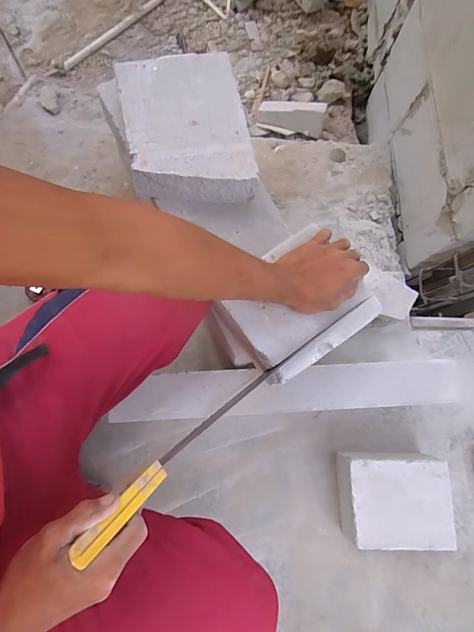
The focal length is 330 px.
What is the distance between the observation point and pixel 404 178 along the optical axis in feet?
3.32

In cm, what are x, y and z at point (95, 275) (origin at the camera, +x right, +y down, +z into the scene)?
(-12.1, -3.5, 26.4)

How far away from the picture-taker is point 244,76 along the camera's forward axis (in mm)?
1059

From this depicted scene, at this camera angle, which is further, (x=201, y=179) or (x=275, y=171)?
(x=275, y=171)

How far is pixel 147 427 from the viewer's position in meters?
0.71

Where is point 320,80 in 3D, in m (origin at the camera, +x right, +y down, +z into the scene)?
(0.248, -0.748, 1.074)

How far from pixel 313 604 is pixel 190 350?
0.55 meters

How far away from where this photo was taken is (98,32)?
874mm

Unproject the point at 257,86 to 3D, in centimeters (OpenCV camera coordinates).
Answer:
(5.2, -73.2, 105.5)

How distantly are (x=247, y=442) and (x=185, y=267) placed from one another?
1.689 ft

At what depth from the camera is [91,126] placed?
2.739ft

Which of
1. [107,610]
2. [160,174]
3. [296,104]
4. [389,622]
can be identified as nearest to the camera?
[107,610]

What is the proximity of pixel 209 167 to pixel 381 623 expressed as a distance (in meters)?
0.92

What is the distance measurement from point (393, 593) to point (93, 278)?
2.793 ft

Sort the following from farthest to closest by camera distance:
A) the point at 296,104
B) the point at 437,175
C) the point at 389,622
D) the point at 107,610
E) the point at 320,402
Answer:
the point at 296,104 > the point at 437,175 > the point at 389,622 > the point at 320,402 > the point at 107,610

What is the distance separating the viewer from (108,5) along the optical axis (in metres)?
0.89

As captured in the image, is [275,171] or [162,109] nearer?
[162,109]

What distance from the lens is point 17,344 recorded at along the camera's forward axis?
1.276 ft

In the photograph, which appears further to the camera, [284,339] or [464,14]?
[464,14]

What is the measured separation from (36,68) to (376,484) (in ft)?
4.21

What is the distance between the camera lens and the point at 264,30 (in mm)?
1102

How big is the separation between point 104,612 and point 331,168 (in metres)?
1.02

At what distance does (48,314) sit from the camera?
0.41 m
